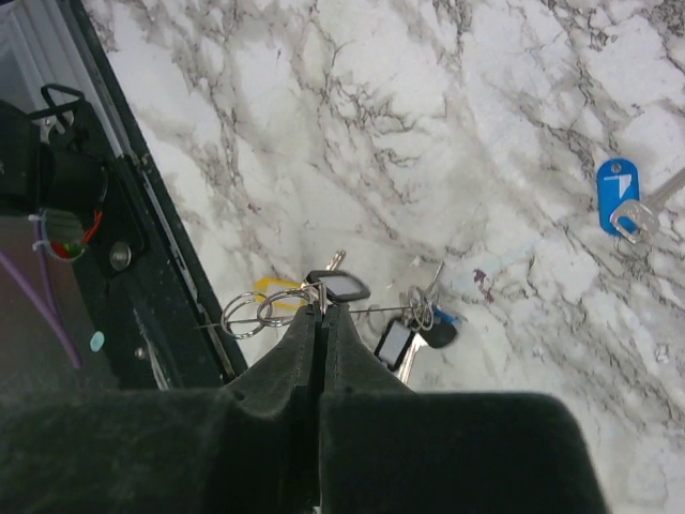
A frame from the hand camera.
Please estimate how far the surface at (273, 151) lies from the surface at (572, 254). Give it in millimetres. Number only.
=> 247
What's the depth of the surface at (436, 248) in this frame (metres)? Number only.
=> 0.306
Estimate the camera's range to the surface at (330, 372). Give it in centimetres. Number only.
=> 8.4
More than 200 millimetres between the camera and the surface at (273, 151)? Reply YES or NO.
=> YES
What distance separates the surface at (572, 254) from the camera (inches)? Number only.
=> 10.7
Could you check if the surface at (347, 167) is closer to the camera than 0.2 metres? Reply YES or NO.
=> NO
